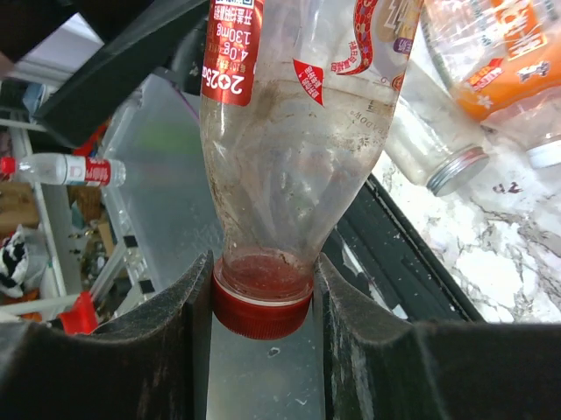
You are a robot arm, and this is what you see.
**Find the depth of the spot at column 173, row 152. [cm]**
66.7 centimeters

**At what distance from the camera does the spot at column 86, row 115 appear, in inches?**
5.7 inches

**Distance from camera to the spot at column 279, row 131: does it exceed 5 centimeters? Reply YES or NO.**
YES

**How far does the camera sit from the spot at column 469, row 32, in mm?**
265 millimeters

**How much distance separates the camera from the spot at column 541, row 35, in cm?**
23.3 centimeters

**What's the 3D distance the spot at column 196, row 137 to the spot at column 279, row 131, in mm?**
554 millimeters

